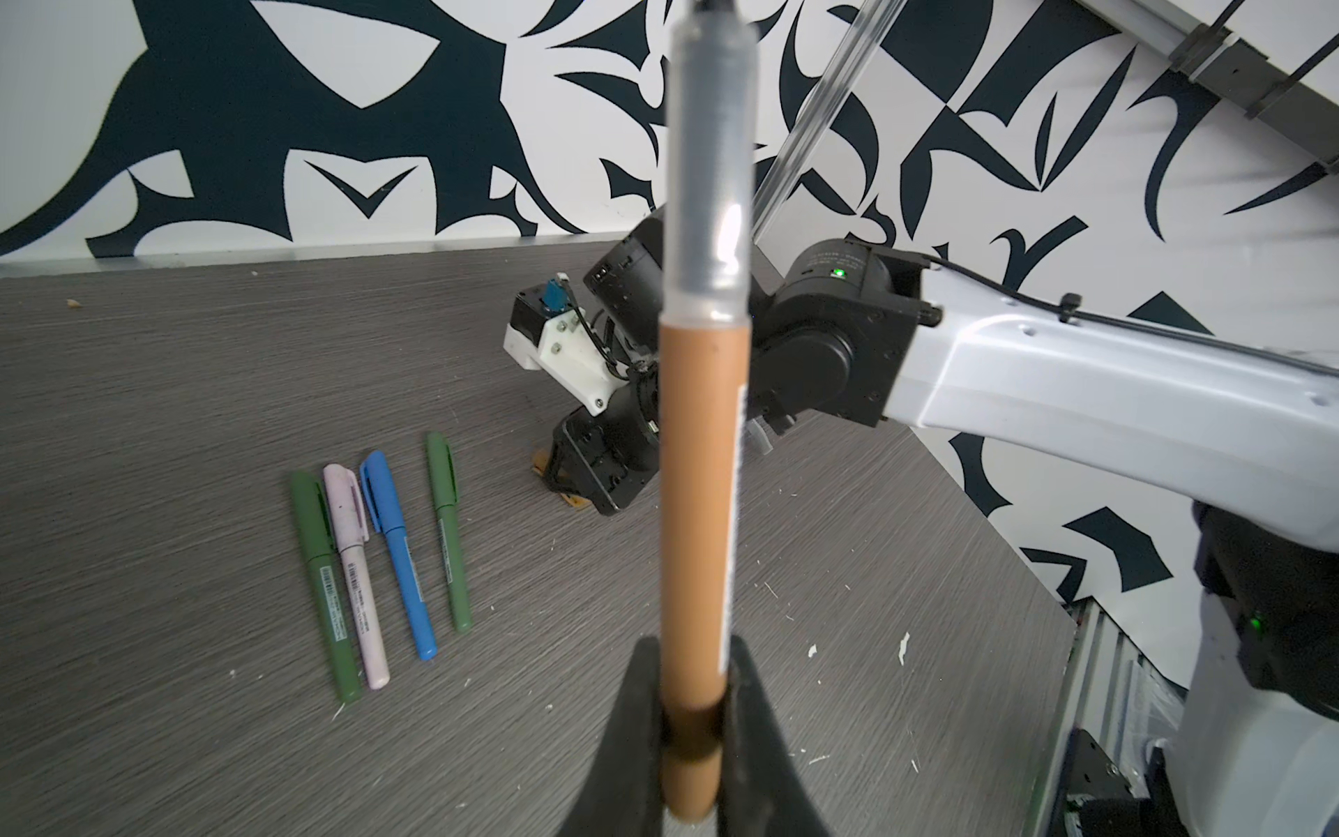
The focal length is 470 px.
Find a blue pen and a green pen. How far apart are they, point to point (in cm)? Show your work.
Blue pen: pixel (379, 486), depth: about 32.2 cm
Green pen: pixel (309, 495), depth: about 30.4 cm
Gap in the image plane: about 3.4 cm
Depth gap = 32.2 - 30.4 = 1.8 cm
Distance = sqrt(gap in the image plane^2 + depth gap^2) = sqrt(3.4^2 + 1.8^2) = 3.8 cm
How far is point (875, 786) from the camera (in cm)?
36.5
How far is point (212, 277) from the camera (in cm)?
36.5
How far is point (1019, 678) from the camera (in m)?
0.49
